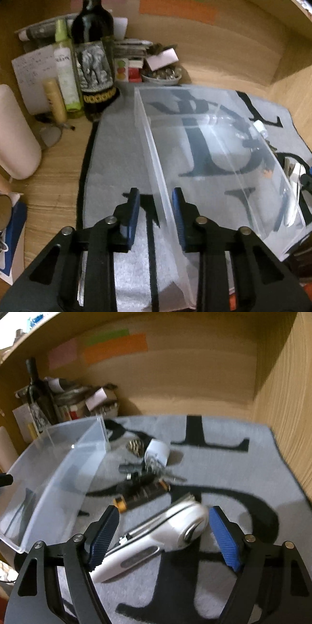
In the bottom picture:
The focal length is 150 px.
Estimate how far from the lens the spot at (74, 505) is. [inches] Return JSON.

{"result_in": 7.1}

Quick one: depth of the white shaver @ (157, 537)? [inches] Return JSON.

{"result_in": 5.1}

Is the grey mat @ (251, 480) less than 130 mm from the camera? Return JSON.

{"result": false}

